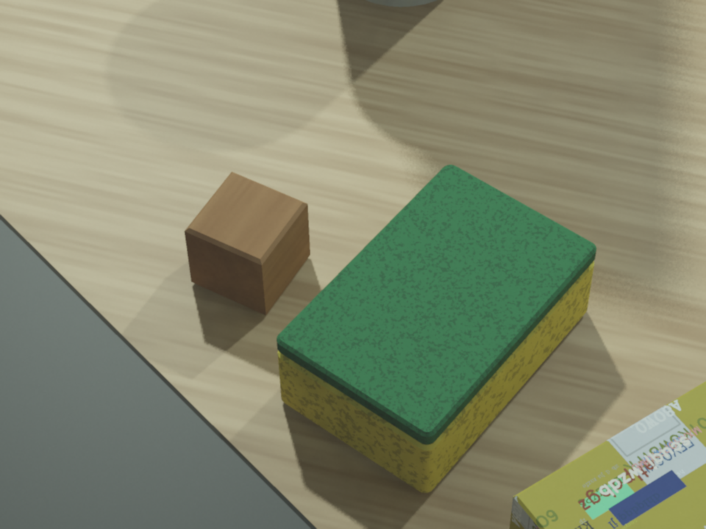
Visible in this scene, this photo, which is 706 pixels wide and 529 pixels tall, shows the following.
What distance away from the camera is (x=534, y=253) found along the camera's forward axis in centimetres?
53.0

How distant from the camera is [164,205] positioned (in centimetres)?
58.6

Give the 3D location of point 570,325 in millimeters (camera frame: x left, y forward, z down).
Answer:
(-67, 547, 19)

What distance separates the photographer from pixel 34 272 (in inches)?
21.82

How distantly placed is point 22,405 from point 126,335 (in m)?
0.04

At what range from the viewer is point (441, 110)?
2.006ft

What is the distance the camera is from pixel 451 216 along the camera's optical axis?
1.769ft

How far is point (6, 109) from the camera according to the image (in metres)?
0.61

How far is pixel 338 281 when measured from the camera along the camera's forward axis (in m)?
0.52

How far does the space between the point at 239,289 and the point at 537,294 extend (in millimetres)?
96

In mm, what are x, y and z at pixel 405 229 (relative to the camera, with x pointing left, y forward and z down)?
(-16, 536, -11)

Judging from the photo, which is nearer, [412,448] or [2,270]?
[412,448]

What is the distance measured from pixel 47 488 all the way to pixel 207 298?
8.8 centimetres

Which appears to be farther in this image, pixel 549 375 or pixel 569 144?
pixel 569 144

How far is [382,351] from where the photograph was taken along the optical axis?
508 millimetres

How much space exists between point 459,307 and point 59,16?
0.21m

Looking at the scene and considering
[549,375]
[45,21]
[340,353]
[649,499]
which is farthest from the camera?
[45,21]
